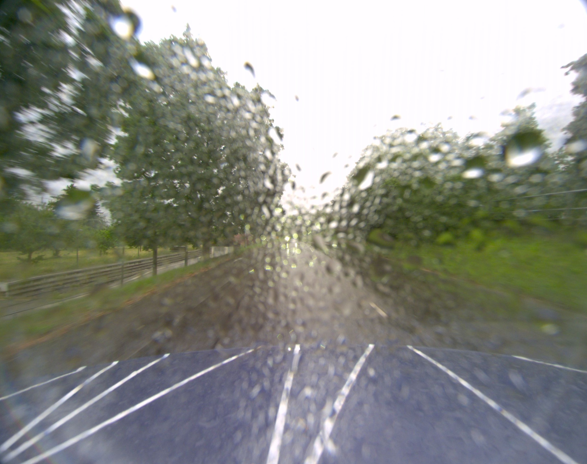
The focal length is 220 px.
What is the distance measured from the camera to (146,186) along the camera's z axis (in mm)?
12938

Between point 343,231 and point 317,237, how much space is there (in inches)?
778

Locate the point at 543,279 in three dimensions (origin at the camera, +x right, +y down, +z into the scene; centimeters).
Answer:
(621, 117, 524)

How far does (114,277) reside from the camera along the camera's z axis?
77.4 ft

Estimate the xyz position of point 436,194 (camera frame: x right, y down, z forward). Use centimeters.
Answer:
(703, -185, 1056)

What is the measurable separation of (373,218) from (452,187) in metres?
7.72

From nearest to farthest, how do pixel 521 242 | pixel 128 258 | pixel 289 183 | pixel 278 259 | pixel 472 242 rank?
pixel 521 242
pixel 472 242
pixel 289 183
pixel 278 259
pixel 128 258

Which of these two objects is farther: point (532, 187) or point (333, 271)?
point (532, 187)

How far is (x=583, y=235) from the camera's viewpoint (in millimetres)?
5934

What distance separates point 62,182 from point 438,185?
13.0 m

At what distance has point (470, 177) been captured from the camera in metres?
10.1

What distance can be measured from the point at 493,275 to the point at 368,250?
30.5 ft

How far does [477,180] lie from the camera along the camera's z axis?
31.3 feet

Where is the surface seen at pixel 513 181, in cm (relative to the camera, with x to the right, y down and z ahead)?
(1899, -431, 1847)

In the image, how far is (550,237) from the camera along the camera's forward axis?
6.78 m

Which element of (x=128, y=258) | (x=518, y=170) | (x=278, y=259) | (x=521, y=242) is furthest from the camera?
(x=128, y=258)

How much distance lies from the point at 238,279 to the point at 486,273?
26.1 feet

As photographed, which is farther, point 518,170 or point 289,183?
point 518,170

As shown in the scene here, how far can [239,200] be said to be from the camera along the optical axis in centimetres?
1342

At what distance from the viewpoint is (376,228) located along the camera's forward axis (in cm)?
1685

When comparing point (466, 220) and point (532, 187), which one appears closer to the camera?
point (466, 220)

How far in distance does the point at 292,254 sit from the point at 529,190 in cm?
1907

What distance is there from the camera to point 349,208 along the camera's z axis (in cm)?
2083
